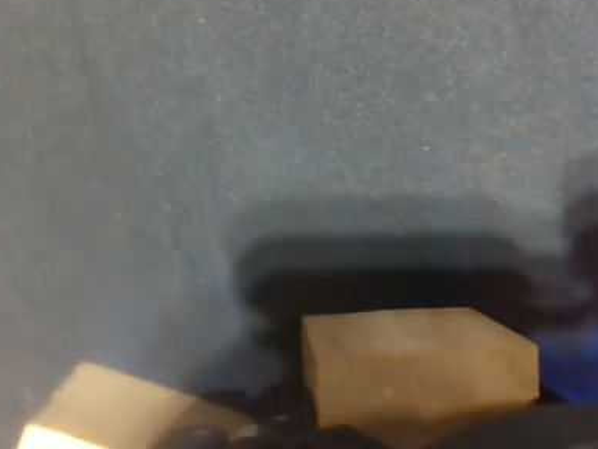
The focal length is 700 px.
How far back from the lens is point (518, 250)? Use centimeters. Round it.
24
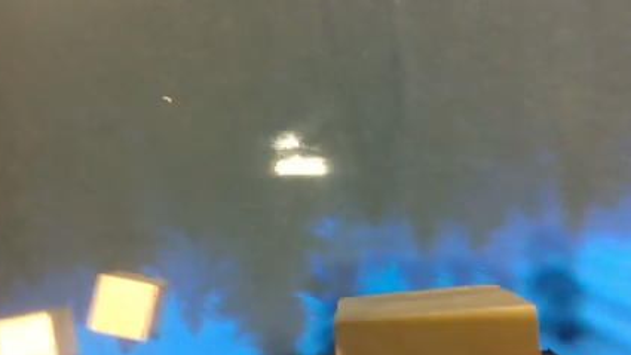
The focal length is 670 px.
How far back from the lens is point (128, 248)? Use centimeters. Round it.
38
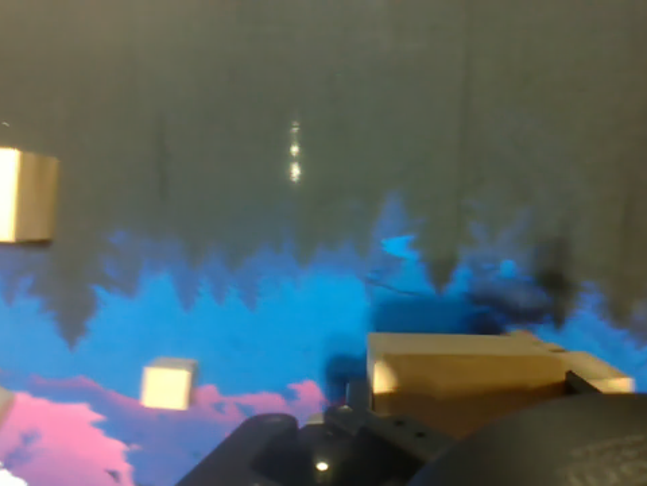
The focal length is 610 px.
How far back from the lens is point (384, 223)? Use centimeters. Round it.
47
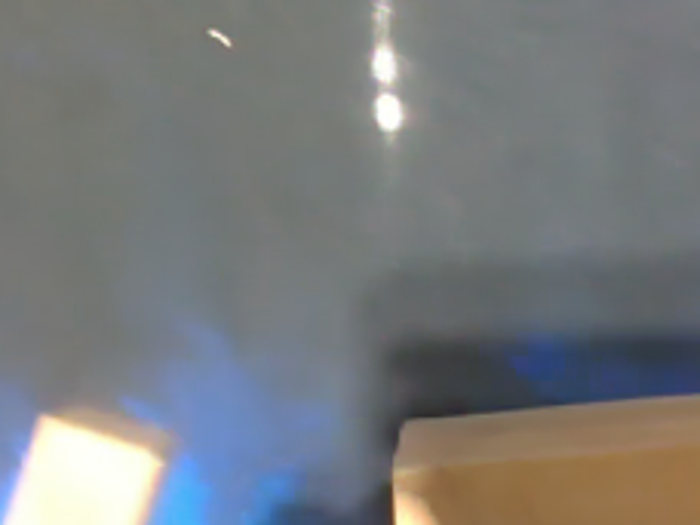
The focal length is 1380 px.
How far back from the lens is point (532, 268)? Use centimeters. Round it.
35
